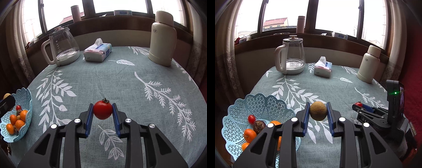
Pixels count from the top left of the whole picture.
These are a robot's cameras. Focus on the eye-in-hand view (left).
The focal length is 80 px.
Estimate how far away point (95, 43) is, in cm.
37.9
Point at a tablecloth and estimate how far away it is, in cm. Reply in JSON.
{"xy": [103, 80], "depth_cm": 23.5}
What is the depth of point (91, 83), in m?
0.234
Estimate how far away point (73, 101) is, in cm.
19.4
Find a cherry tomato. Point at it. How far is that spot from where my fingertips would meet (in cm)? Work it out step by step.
Where the fingertips would meet: at (103, 107), depth ≈ 12.9 cm
Cherry tomato: at (102, 109), depth ≈ 10.7 cm
Forward = object depth − fingertip depth = 10.7 − 12.9 = -2.2 cm
Right of the fingertips ≈ -0.1 cm
Down from the fingertips ≈ -0.2 cm
Straight-line distance = √(forward² + right² + down²) = √((-2.2)² + (-0.1)² + (-0.2)²) = 2.2 cm
